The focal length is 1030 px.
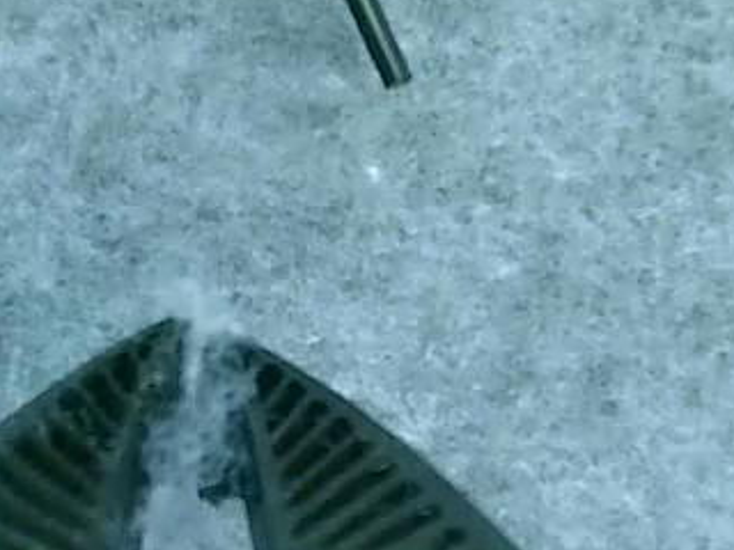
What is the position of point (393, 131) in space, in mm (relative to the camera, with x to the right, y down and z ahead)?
(4, -19, 135)

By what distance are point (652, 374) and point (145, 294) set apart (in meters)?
0.065

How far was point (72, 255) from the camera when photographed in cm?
13.1

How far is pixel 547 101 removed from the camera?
0.447 feet

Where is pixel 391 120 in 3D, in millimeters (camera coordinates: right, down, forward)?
(3, -20, 135)

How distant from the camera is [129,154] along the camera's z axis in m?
0.132

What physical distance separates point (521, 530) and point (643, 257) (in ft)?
0.123

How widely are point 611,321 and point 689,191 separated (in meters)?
0.020

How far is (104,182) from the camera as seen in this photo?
0.132 metres

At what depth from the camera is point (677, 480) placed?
13.6cm

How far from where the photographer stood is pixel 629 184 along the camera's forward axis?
0.137m

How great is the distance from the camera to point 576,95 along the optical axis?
0.448ft

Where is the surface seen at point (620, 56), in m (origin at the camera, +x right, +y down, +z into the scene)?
(0.033, -0.029, 0.137)

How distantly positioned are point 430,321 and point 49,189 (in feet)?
0.171

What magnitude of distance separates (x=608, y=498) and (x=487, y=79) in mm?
55

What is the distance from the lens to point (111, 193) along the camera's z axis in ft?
0.432

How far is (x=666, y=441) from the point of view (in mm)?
136
